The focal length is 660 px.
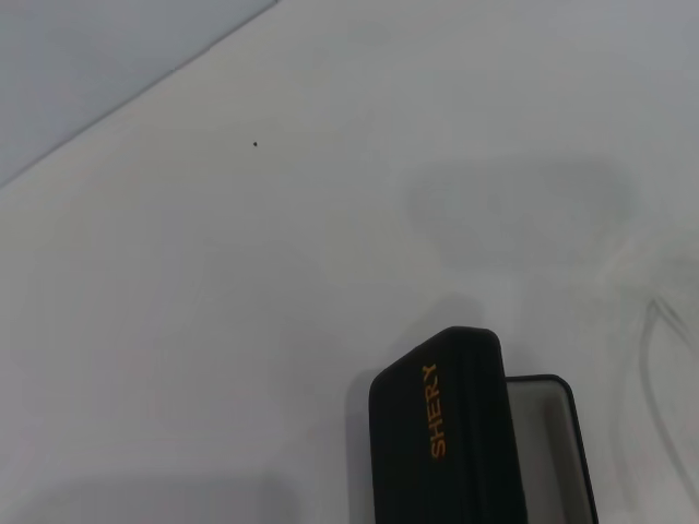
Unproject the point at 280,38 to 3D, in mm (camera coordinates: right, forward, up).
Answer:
(-35, 372, 126)

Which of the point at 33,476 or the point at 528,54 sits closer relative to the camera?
the point at 33,476

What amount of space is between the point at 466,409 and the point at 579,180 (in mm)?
174

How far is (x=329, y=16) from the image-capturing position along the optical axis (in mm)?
378

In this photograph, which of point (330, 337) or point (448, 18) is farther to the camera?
point (448, 18)

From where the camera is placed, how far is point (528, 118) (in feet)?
1.124

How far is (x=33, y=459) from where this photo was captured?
0.898ft

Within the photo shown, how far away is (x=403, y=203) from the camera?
32.2cm

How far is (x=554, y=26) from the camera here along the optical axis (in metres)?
0.371

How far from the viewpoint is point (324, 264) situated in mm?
309

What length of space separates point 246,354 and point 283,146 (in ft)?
0.367

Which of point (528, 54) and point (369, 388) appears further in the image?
point (528, 54)

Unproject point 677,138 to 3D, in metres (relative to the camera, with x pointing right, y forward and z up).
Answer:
(0.167, 0.334, 0.063)

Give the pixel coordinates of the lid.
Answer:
[441,437]

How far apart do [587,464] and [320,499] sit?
0.340 feet

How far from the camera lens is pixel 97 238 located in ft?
1.049

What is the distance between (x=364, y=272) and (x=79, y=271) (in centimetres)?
13.3

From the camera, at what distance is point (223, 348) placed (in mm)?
292
